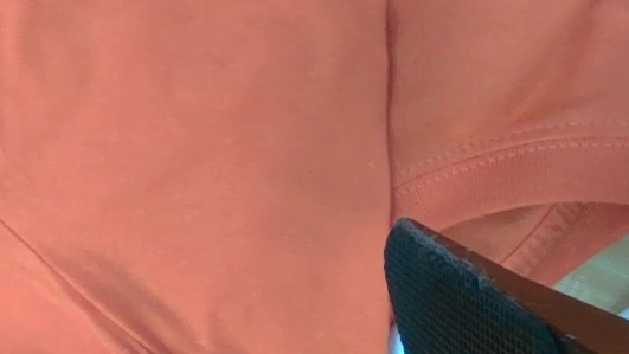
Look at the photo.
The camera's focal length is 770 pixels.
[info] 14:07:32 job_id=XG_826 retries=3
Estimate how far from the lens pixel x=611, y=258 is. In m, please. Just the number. 0.279
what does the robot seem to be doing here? it looks like it's handling or folding a piece of clothing.
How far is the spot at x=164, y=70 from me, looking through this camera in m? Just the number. 0.268
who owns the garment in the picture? can't tell from the photo
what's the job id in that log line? the job id is XG_826.
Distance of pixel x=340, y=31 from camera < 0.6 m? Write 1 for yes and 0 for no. 1
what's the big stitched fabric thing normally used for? wearing as clothing
